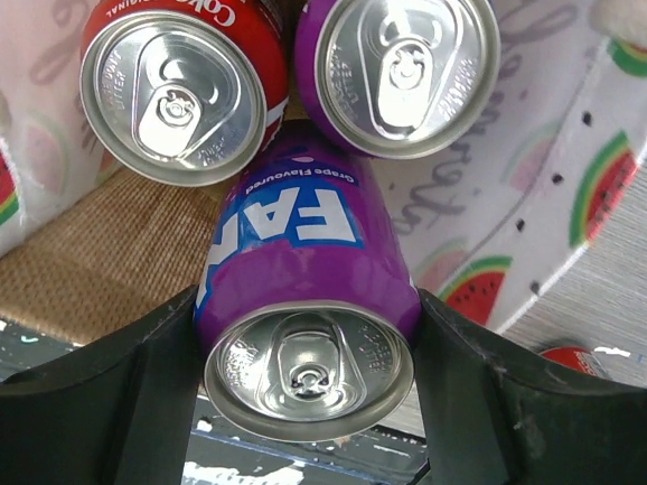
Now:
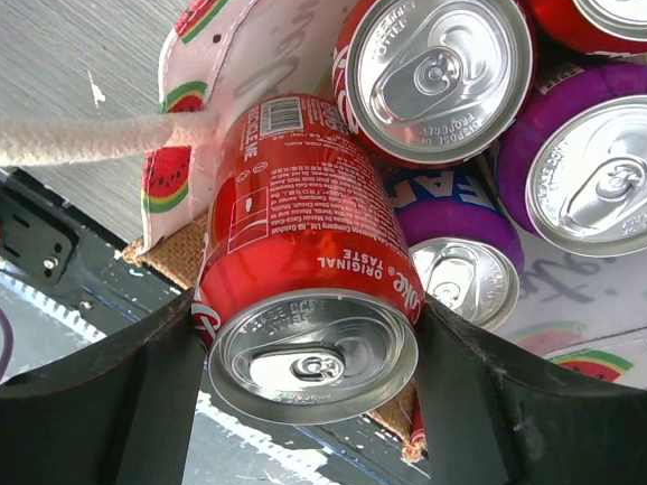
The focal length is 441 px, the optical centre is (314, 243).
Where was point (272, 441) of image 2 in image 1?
[240, 474]
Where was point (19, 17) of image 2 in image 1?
out of view
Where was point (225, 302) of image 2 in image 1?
moved
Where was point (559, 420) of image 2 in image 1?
on the gripper
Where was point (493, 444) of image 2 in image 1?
on the gripper
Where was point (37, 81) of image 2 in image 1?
out of view
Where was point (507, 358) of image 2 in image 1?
on the gripper
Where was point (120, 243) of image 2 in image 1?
out of view
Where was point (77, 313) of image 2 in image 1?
out of view
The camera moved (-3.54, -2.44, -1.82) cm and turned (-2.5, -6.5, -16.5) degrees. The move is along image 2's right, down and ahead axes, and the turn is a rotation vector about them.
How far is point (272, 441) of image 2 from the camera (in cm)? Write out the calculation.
In image 1: (240, 474)
Lens distortion: small
Without the rotation = (240, 474) rotated by (2.5, 6.5, 16.5) degrees = (234, 424)
Disparity in x = 234 - 272 = -38 px
Pixels from centre = 234 - 314 = -80 px
Depth = (focal length * move right - pixels from centre * move ahead) / disparity = (441 * (-3.54) - (-80) * (-1.82)) / (-38) = (-1561.14 - 145.6) / (-38) = -1706.74 / (-38) = 44.9 cm
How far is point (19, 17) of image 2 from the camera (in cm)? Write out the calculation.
In image 1: out of view, so can't triangulate
Depth: about 27.3 cm
